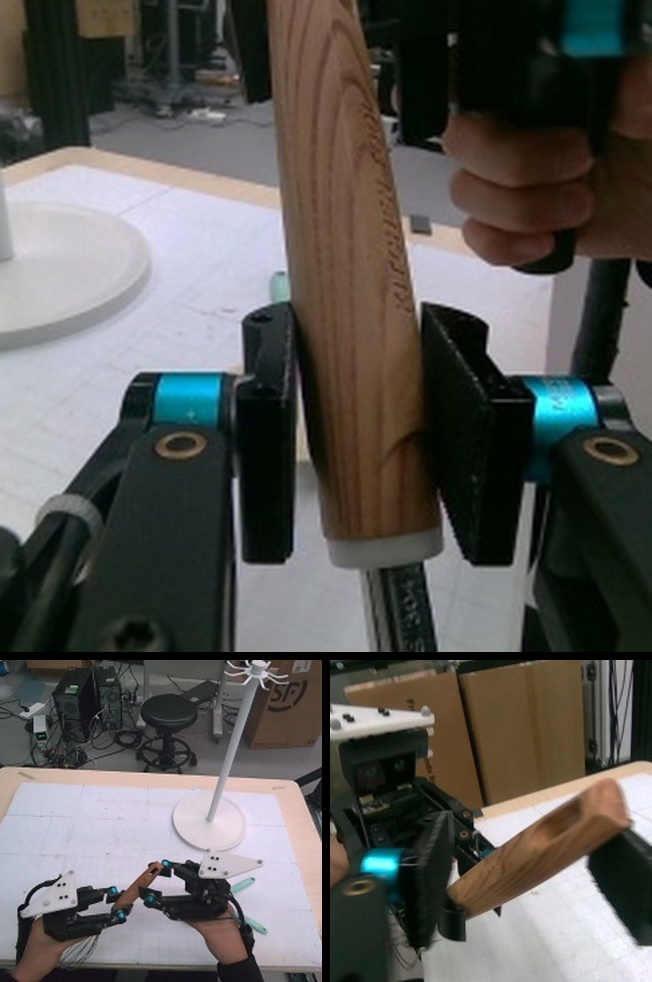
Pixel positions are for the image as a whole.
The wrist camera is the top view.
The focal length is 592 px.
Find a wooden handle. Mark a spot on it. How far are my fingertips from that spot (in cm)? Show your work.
Where the fingertips would meet: at (352, 363), depth ≈ 11.4 cm
Wooden handle: at (338, 202), depth ≈ 8.4 cm
Ahead = object depth − fingertip depth = 8.4 − 11.4 = -3.0 cm
Right of the fingertips ≈ -0.4 cm
Down from the fingertips ≈ -2.5 cm
Distance = √(ahead² + right² + down²) = √((-3.0)² + (-0.4)² + (-2.5)²) = 3.9 cm
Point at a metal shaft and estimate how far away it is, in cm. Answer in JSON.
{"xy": [395, 615], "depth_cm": 7.6}
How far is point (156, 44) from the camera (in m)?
3.303
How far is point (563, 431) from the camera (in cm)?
7.4
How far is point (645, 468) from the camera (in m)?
0.066
